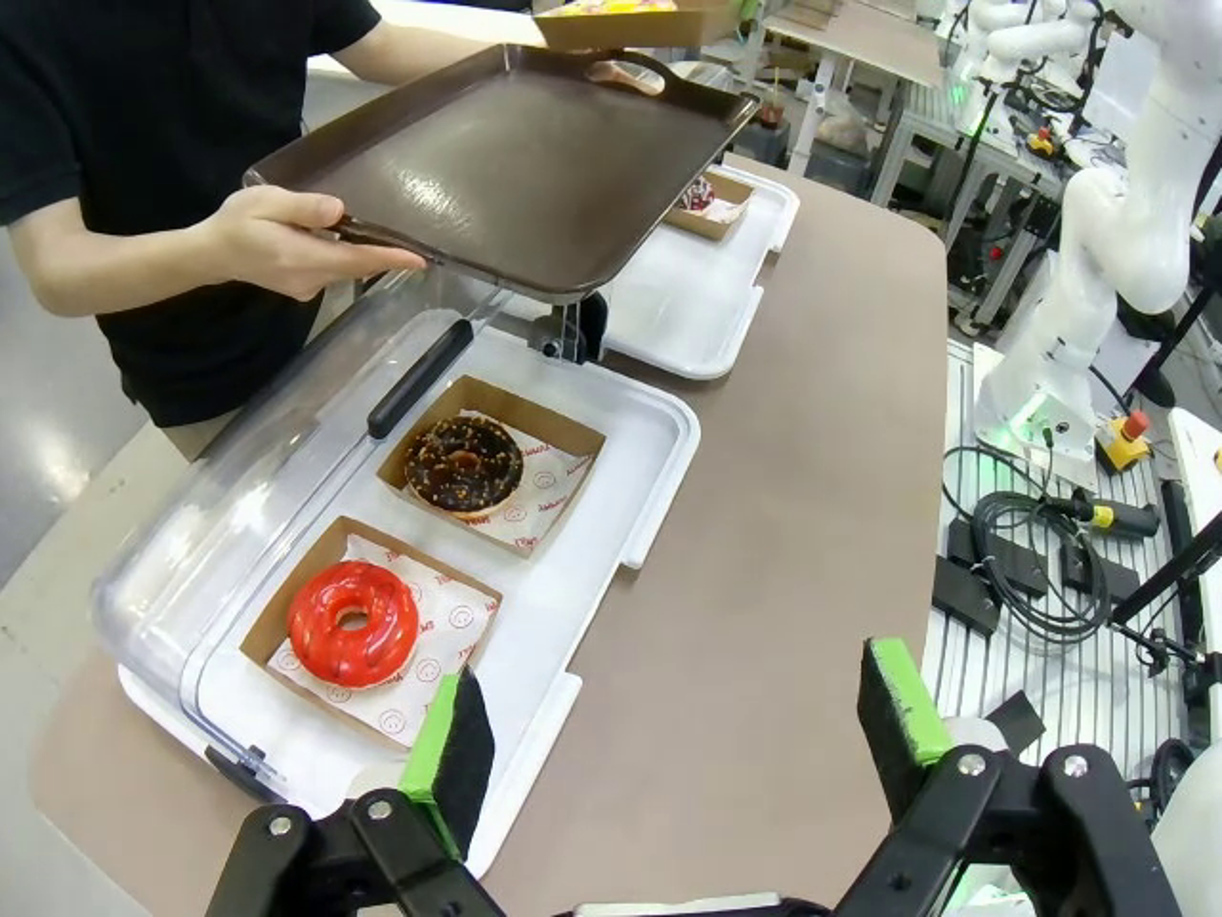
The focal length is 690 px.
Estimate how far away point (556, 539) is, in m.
0.531
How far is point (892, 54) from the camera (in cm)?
200.1
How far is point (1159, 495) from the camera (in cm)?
88.1
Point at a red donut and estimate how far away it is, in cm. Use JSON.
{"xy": [352, 619], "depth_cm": 44.6}
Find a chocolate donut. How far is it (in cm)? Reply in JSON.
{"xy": [461, 463], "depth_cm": 53.3}
